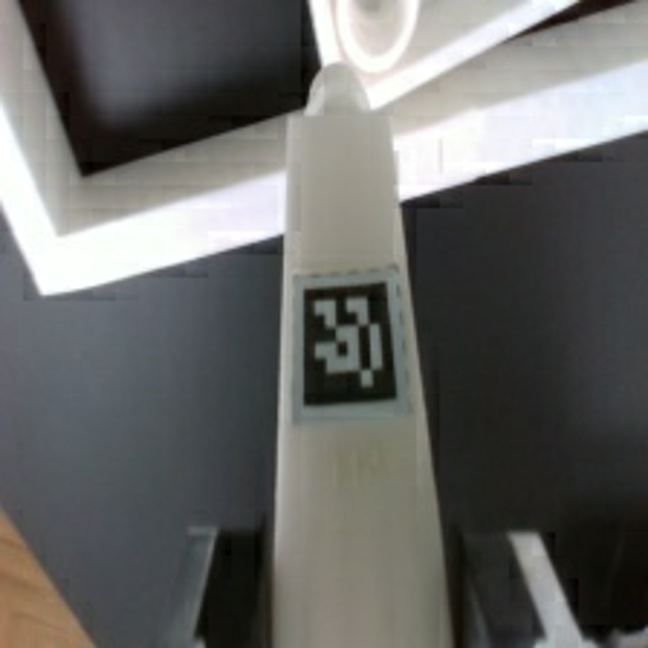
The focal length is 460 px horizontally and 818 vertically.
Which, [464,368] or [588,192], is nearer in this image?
[588,192]

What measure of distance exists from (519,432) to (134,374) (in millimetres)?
271

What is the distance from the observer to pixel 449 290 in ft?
0.918

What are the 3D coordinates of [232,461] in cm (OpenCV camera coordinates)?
(-7.2, 6.1, 34.5)

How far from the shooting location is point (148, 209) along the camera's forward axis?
0.726 feet

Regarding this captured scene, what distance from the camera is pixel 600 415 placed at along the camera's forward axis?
0.325 m

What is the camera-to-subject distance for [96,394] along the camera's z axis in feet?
1.037

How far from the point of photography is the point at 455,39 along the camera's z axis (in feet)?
0.624

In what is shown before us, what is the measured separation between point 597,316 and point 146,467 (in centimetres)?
31.9

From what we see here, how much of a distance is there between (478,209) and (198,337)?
178mm

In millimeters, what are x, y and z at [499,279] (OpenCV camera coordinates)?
(103, -14, 276)

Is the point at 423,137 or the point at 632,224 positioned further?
the point at 632,224

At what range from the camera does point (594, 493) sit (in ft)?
1.182

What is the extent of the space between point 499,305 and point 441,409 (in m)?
0.062

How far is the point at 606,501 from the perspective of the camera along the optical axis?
0.365 metres

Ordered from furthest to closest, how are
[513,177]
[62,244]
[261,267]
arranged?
1. [261,267]
2. [513,177]
3. [62,244]

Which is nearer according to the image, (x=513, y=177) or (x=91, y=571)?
(x=513, y=177)

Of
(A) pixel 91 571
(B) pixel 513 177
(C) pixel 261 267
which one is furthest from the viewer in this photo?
(A) pixel 91 571

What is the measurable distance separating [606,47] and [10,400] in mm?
375

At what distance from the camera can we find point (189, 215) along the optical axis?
0.726 ft

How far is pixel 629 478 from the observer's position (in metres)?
0.353

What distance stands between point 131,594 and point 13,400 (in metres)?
0.155

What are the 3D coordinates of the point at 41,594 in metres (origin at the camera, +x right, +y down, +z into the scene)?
(-1.134, 0.614, 1.810)
